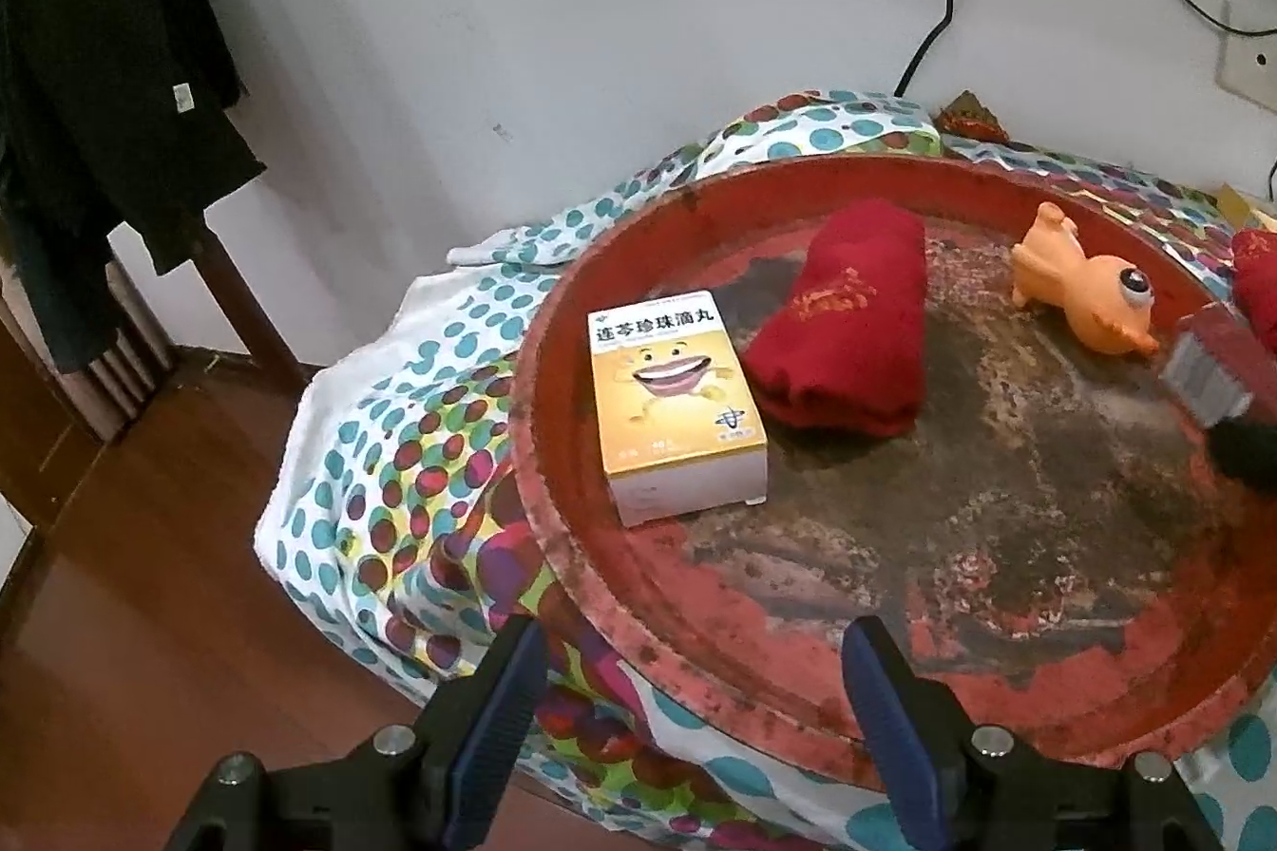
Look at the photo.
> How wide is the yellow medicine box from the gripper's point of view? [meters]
0.050
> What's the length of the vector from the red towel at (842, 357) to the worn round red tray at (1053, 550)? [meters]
0.097
